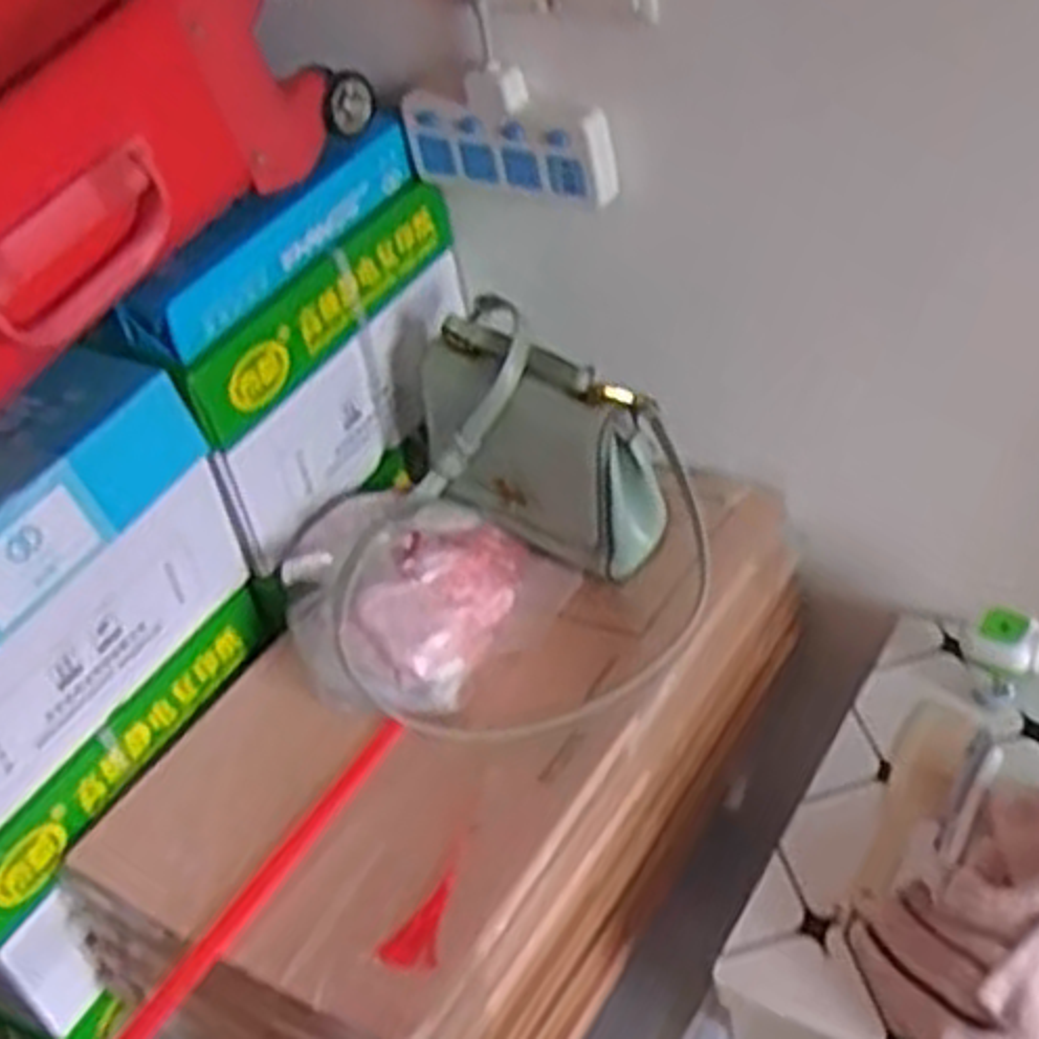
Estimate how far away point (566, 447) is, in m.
1.09
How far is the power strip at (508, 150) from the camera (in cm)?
108.7
